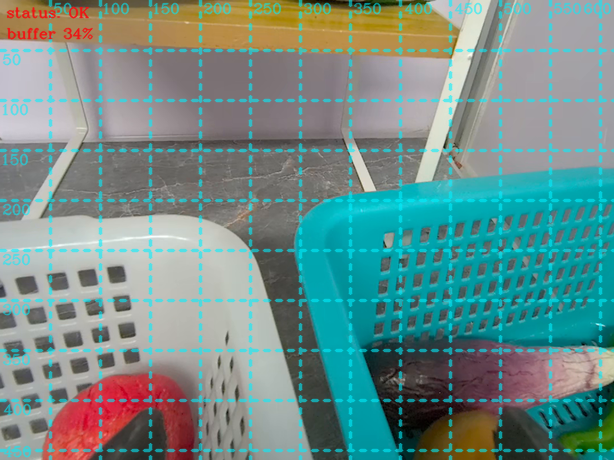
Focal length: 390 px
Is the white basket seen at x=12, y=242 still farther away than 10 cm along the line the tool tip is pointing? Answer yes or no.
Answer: No
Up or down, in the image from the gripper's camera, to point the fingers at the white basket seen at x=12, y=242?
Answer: Up
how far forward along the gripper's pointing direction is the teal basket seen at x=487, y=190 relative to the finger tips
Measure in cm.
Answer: 12.6 cm
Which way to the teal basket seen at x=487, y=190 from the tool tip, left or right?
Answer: Right
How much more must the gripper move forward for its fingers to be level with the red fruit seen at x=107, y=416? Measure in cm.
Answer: 4.2 cm
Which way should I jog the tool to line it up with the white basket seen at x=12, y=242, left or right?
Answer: Left
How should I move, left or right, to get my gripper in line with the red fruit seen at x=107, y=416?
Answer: Left
